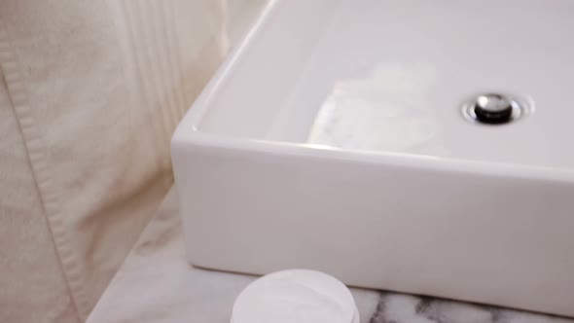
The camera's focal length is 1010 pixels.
What's the range from the camera to the point at x=188, y=57? Roughly is fine. Answer: Its depth is about 956 millimeters.
From where this photo was taken, how far away is the drain cover? Roughly is fine. Answer: About 937 millimeters from the camera.
What depth would a depth sensor at the camera report for the point at x=560, y=160? Roughly is fine. Answer: Maybe 880 millimeters.
Where along the depth axis is the point at x=344, y=129, counting from the camera? Roughly is fine. Answer: 933 millimeters or so.
How far apart are the drain cover located at x=494, y=109 and the point at x=560, y=160 in real space, point to point? Roughly is fine. Answer: Close to 88 millimeters.
How long would a straight line from the point at x=188, y=57 to the point at x=73, y=155 be? Roughly is fine. Answer: Looks like 174 millimeters.
I'm checking: the point at x=73, y=155 further than 400 millimeters from the camera? (yes/no) Answer: Yes.
